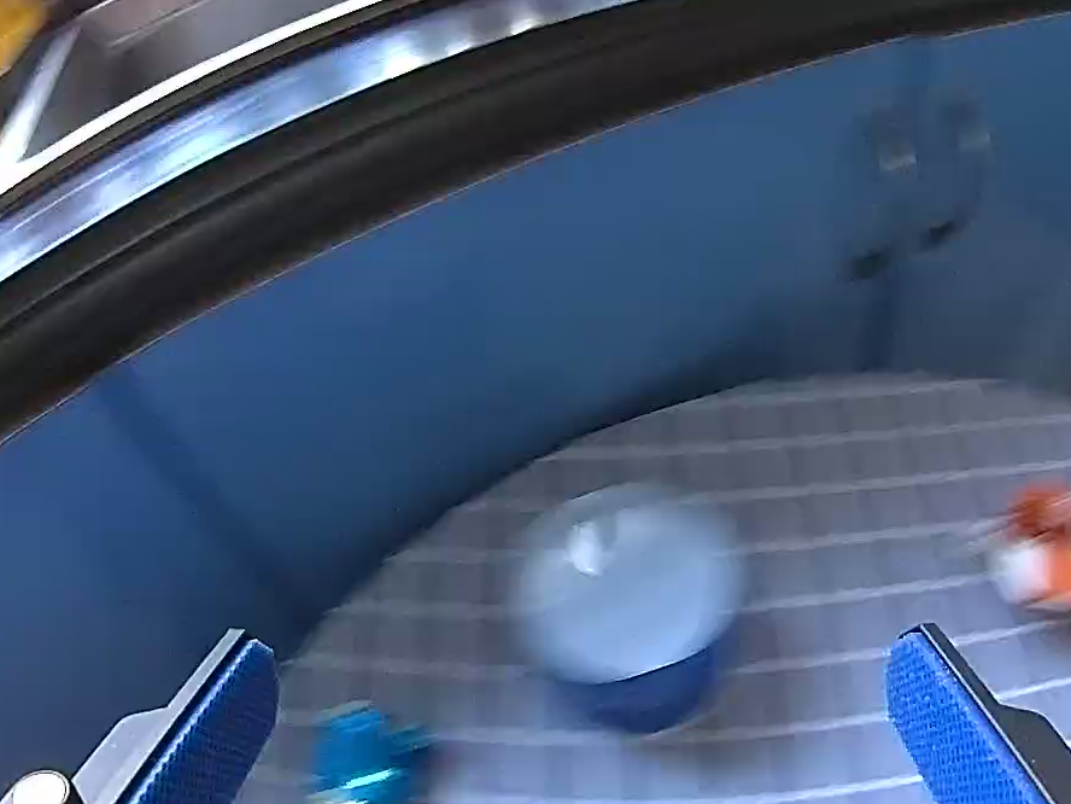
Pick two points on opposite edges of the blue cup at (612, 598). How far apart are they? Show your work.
Actual size ≈ 7.3 cm
Edges: (516, 569), (726, 634)
Size in the image = √((726 − 516)² + (634 − 569)²) = 220 px
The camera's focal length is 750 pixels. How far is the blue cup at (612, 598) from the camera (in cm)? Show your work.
Distance from the camera = focal length × actual size ÷ size in the image = 750 × 7.3 ÷ 220 = 24.9 cm
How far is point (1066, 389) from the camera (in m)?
0.87
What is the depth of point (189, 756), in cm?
7.6
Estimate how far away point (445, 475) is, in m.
0.37
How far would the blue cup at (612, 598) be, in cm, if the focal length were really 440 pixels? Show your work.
Distance from the camera = focal length × actual size ÷ size in the image = 440 × 7.3 ÷ 220 = 14.6 cm
